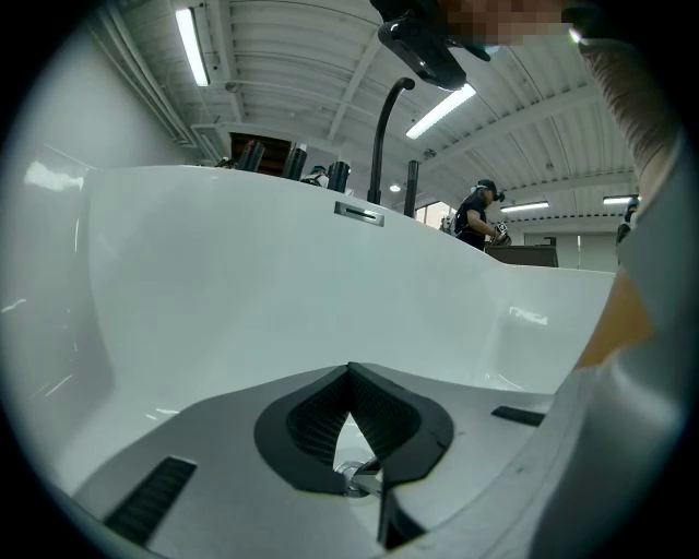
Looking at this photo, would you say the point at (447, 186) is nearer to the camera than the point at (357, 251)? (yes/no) No
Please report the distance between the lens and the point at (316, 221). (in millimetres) 296 millimeters
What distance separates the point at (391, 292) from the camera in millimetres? 358 millimeters
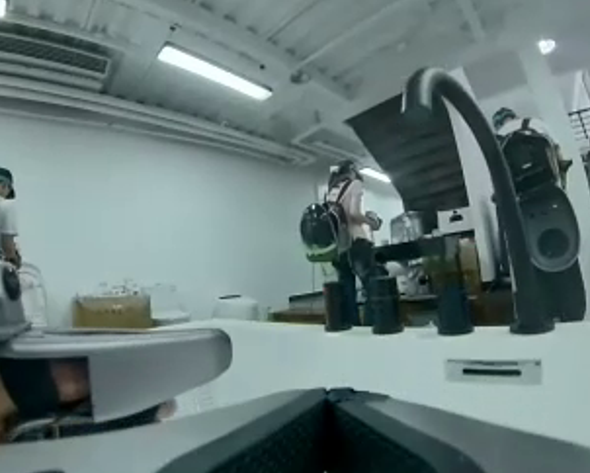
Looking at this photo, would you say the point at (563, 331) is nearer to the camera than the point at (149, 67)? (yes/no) Yes
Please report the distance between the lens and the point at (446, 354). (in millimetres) 309 millimeters
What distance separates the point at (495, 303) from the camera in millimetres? 2162 millimeters
